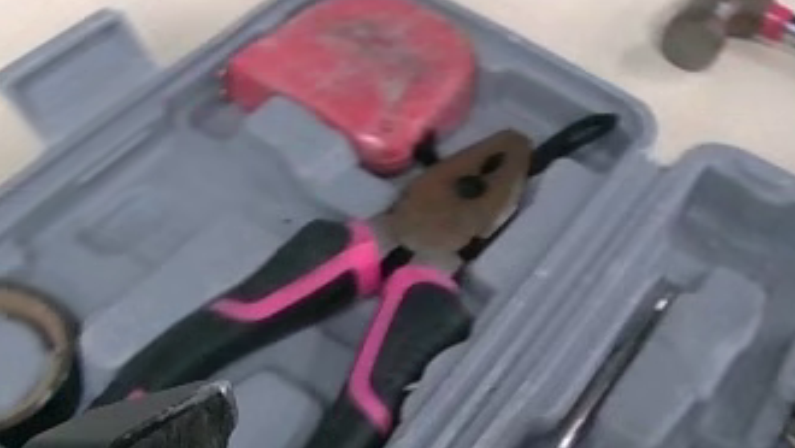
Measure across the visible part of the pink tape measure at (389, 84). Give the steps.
True size ~ 6.2 cm
Opposite edges: (268, 33), (464, 116)
Size in pixels = sqrt((464 - 268)**2 + (116 - 33)**2) = 213 px
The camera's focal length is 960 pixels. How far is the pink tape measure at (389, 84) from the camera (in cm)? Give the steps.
Depth = focal length * true size / size in pixels = 960 * 6.2 / 213 = 27.9 cm
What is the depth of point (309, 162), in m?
0.26
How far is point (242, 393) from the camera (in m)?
0.22
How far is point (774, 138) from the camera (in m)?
0.31
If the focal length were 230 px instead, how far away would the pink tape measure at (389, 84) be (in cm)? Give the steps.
Depth = focal length * true size / size in pixels = 230 * 6.2 / 213 = 6.7 cm
